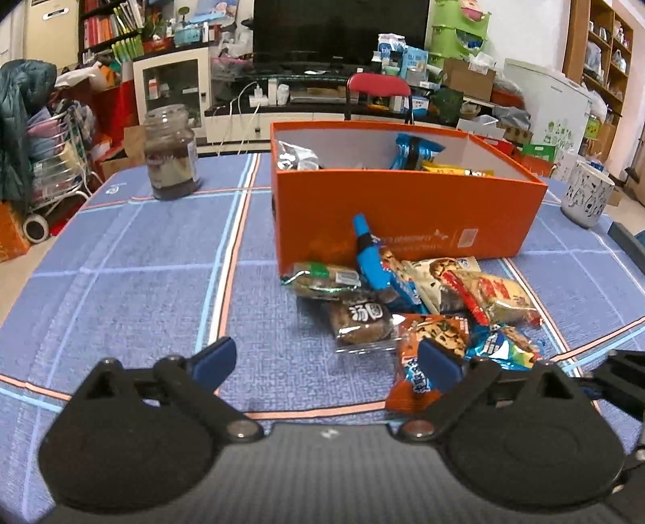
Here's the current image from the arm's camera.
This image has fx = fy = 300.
Prompt: From where the camera is, is the point at column 287, row 190 the more distant one compared to the point at column 227, row 61?
Response: no

Prompt: Is distance camera to the point at column 211, row 325 smaller than 0.5 metres?
Response: yes

Prompt: Distance from camera: which is greater, the point at column 209, row 208 or the point at column 225, row 104?
Response: The point at column 225, row 104 is more distant.

Prompt: Camera-to-point at column 536, row 136 range? No need to be exact.
Response: That's 1.48 metres.

Prompt: The point at column 447, row 208 and the point at column 211, row 325: distance? No need to be exact.
Response: Just about 0.23 metres.

Prompt: How far is the point at column 447, row 208 from where the picture was taken? No need to be exact.
Response: It's 0.25 metres away.

